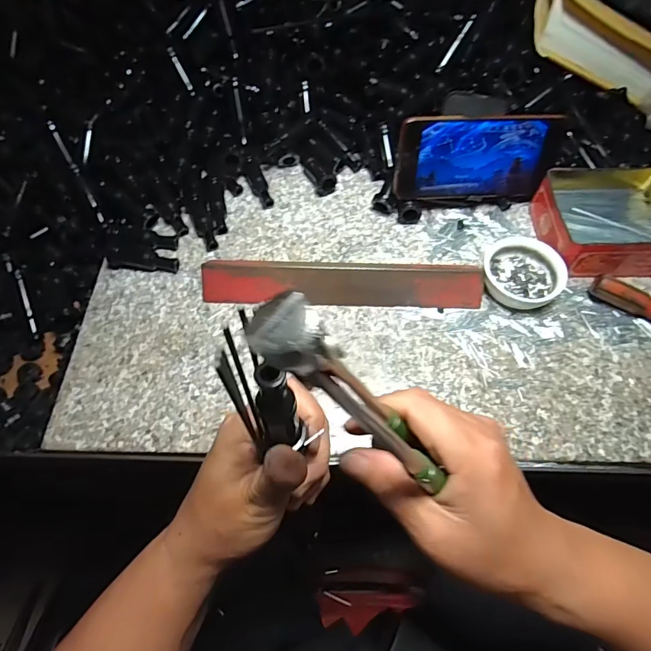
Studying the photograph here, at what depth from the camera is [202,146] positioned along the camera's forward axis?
0.479m

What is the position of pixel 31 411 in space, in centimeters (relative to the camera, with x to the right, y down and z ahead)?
(-25.1, 7.3, 37.7)

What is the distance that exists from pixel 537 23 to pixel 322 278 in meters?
0.381

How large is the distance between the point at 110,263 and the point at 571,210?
18.65 inches

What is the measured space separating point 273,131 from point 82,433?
369 mm

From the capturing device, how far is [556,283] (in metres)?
0.405

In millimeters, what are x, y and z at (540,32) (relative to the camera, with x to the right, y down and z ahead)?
(234, -319, 477)

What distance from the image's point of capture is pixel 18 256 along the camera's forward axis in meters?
0.429

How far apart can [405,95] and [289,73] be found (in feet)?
0.464

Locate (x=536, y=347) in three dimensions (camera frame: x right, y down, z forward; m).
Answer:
(0.190, 0.019, 0.393)

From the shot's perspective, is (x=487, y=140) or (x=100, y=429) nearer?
(x=100, y=429)

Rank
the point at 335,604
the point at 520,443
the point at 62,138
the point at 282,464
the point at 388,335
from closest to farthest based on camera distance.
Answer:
the point at 282,464 < the point at 520,443 < the point at 388,335 < the point at 62,138 < the point at 335,604

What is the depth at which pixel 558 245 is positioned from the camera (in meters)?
0.410

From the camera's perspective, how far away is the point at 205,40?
1.639 ft

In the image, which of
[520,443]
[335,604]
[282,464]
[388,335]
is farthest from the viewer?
[335,604]

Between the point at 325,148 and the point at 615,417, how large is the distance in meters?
0.390

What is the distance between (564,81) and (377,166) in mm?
212

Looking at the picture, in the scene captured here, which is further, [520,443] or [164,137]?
[164,137]

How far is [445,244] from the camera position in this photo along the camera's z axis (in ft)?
1.487

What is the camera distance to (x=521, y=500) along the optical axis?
201 mm

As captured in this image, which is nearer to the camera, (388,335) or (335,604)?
(388,335)

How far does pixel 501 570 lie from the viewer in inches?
7.78

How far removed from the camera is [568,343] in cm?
39.6
